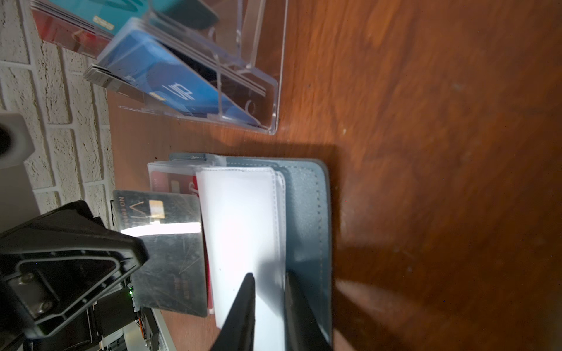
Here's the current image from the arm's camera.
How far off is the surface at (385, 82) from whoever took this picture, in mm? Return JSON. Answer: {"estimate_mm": 62}
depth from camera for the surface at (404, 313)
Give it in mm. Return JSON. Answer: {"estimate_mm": 66}
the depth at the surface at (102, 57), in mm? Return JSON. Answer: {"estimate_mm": 95}
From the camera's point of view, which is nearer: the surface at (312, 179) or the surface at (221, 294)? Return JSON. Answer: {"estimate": "surface at (312, 179)"}
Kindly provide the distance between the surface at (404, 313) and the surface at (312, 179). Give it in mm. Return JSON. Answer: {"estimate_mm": 52}
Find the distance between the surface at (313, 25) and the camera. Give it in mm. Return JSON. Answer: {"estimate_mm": 77}
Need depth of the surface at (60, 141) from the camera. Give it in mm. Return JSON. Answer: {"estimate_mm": 470}
